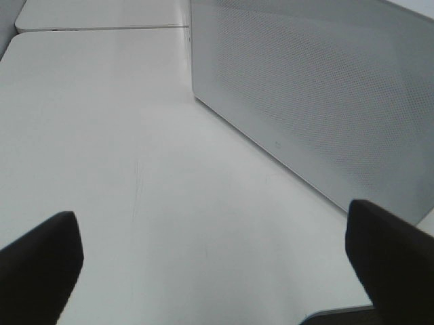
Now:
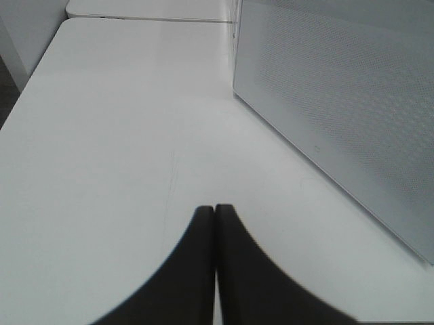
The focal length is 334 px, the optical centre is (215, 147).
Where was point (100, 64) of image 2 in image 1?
[54, 77]
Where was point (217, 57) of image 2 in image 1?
[175, 62]
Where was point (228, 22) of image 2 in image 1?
[184, 26]
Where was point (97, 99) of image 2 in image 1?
[52, 113]
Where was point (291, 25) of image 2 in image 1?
[242, 25]
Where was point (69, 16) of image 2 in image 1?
[19, 31]
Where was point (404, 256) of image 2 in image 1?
hidden
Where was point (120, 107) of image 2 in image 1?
[78, 120]
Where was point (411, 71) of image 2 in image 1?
[357, 62]
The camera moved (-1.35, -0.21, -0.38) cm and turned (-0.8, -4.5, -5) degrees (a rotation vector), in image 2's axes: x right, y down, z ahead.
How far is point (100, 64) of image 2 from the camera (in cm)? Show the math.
Match in image 1: (54, 77)
Lens distortion: small
With the camera's turn undone = (54, 77) rotated by (0.8, 4.5, 5) degrees = (91, 62)
Disparity in x = 91 - 100 = -9 px, too small to triangulate
Depth ~ 60.0 cm
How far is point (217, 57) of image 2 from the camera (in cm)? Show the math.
Match in image 1: (175, 62)
Lens distortion: small
With the camera's turn undone = (175, 62) rotated by (0.8, 4.5, 5) degrees = (209, 55)
Disparity in x = 209 - 217 = -8 px, too small to triangulate
Depth ~ 62.3 cm
